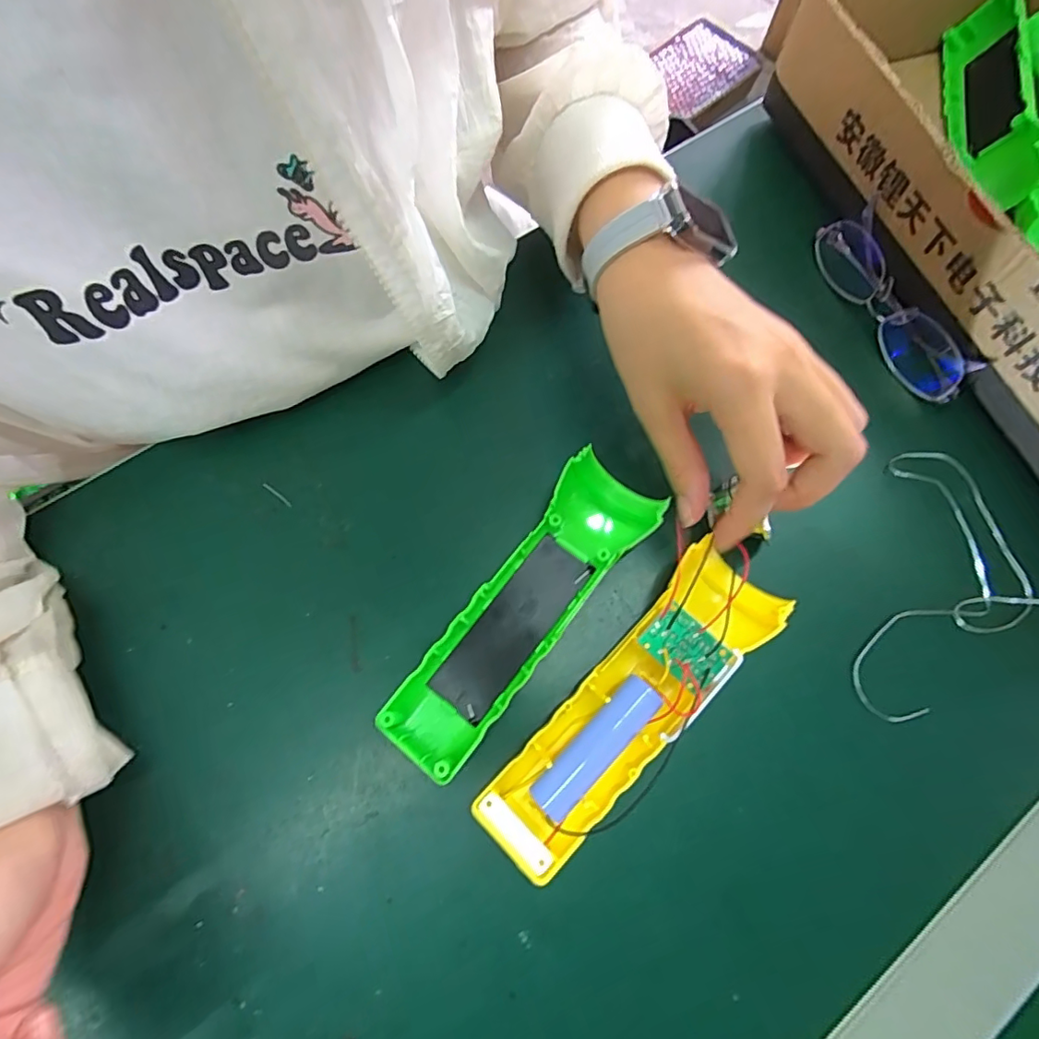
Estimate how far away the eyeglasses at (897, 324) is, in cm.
31.2
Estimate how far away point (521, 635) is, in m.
0.24
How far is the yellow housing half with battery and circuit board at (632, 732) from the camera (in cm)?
23.4
